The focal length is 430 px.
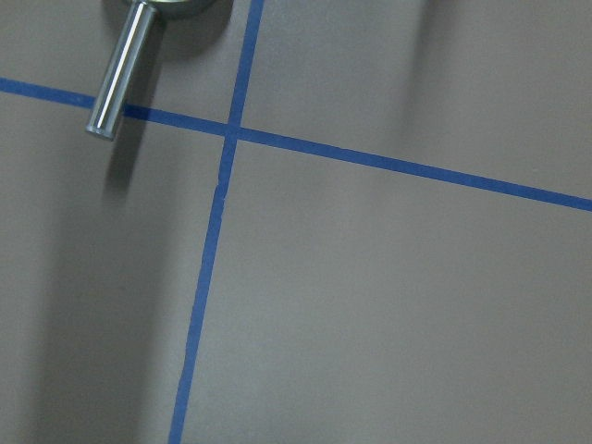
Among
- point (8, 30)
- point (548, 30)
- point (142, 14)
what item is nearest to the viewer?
point (142, 14)

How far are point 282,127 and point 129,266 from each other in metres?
0.165

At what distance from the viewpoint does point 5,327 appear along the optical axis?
1.082 feet

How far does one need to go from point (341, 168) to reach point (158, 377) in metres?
0.226

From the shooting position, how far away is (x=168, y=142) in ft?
1.106

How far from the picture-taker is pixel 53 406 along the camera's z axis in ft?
1.105

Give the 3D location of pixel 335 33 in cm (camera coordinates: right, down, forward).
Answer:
(3.1, -15.2, 34.7)

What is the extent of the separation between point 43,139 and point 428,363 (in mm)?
363

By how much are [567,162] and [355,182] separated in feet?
0.629

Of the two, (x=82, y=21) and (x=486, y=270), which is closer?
(x=82, y=21)

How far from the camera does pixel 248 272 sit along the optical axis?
349 mm

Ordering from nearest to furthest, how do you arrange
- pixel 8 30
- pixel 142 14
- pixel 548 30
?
pixel 142 14 → pixel 8 30 → pixel 548 30

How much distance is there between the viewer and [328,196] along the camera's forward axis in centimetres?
35.3

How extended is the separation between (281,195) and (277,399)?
0.170m

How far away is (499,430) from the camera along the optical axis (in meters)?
0.381

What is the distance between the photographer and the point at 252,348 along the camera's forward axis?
1.156 feet

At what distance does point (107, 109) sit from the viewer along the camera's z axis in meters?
0.277

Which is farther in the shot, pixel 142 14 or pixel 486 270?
pixel 486 270

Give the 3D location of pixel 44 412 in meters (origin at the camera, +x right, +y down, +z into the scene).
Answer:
(-0.199, 0.151, 0.336)

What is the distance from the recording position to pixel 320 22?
34.5 centimetres

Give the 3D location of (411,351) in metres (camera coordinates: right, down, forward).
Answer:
(0.098, 0.113, 0.368)

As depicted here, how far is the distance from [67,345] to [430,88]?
0.360 meters

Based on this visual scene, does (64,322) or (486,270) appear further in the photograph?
(486,270)
